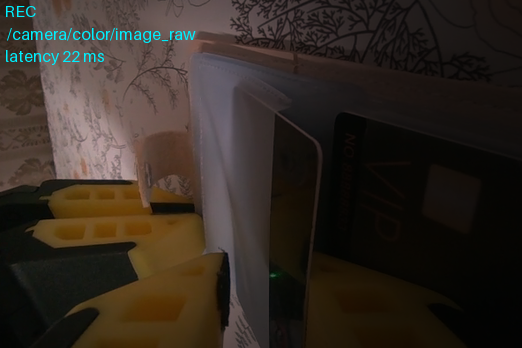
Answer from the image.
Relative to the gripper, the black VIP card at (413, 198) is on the right.
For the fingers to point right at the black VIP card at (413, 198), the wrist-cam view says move up.
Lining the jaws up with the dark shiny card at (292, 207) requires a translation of 0.3 inches right and 0.7 inches up.
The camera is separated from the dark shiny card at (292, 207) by 3.5 inches.
